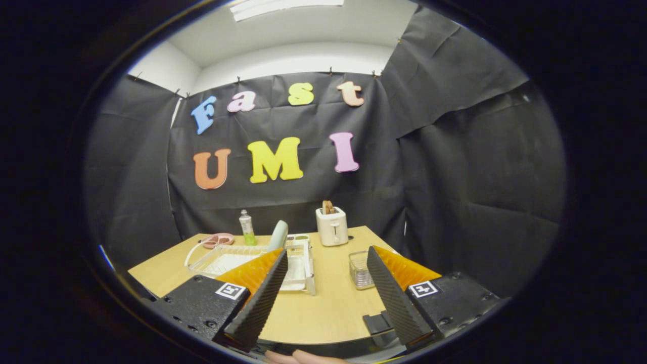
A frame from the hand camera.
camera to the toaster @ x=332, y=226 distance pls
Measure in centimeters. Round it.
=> 67
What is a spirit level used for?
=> Checking whether a surface is level
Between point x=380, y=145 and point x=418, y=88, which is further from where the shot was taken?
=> point x=380, y=145
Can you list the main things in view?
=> There are two gripper jaws, a white toaster, a bottle, a wire basket, a white rack or tray, a table and colourful letters.
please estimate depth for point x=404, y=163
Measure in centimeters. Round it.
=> 104
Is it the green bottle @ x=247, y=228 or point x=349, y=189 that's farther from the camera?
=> point x=349, y=189
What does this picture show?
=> A fisheye view past two gripper jaws shows a wooden table with various household items on it, in front of black sheeting hung with colourful letters.
